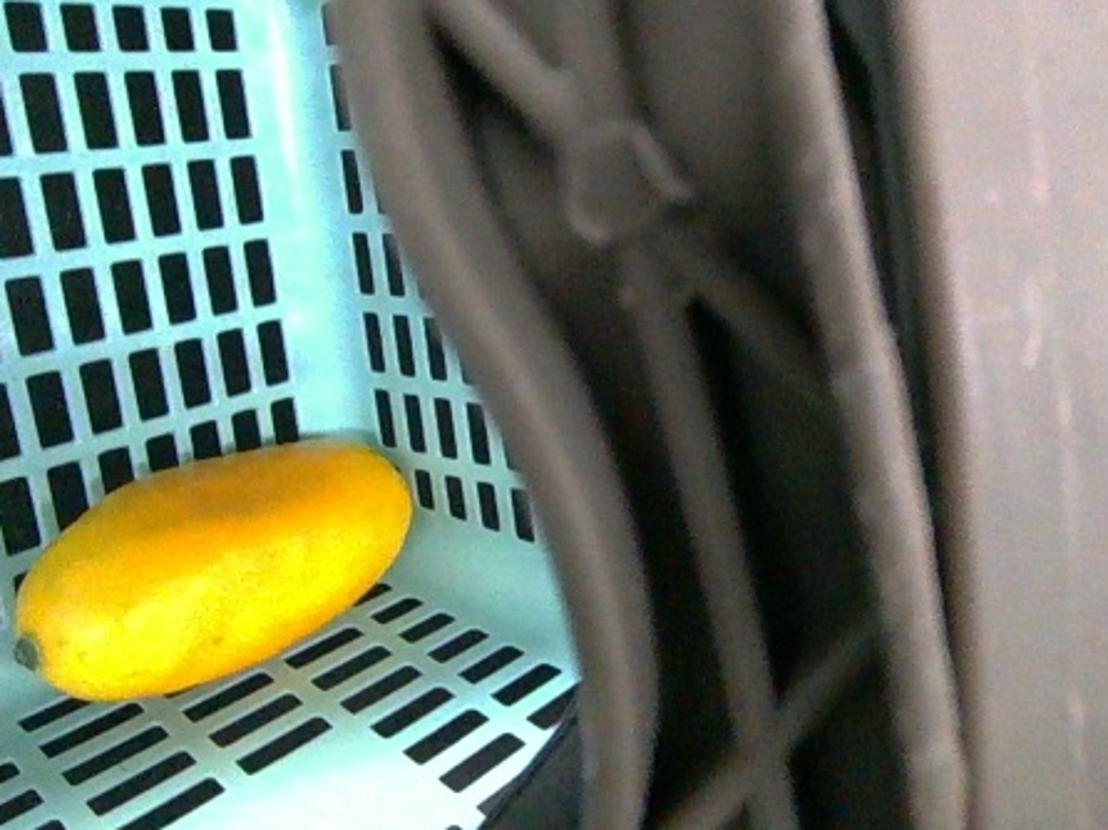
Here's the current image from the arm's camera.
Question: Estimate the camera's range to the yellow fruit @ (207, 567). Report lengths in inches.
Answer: 10 inches.

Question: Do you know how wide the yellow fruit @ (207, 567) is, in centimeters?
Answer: 6 centimeters.

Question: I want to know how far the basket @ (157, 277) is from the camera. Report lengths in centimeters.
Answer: 30 centimeters.

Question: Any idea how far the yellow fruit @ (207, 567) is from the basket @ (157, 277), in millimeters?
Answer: 92 millimeters.

